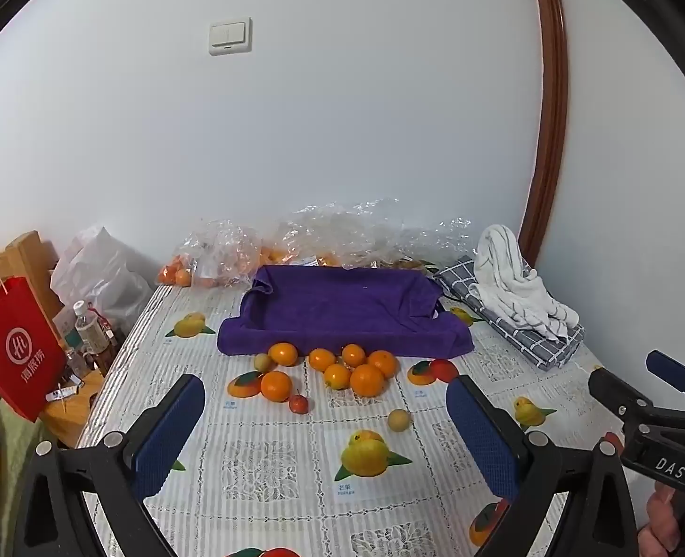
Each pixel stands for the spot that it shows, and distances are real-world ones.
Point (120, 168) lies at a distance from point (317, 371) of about 0.64 metres.
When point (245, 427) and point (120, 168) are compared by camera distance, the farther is point (120, 168).
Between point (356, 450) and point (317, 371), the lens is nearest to point (356, 450).
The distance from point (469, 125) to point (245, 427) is 0.74 metres.
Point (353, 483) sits 0.24 metres from the camera.
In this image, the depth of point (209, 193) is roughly 0.58 metres.
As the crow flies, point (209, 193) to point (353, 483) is 0.61 metres.
